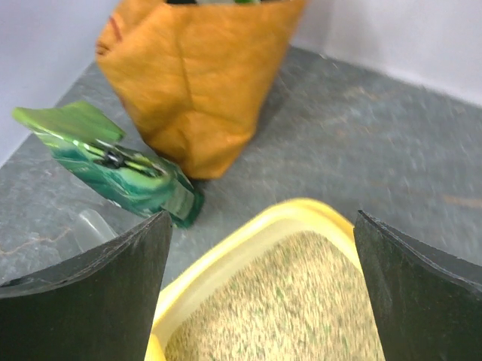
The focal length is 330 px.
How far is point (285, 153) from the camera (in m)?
0.555
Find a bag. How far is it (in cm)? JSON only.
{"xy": [189, 56], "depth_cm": 40.0}
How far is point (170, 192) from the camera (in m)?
0.453
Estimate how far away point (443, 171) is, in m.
0.479
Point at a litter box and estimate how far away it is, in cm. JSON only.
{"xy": [297, 216], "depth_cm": 33.8}
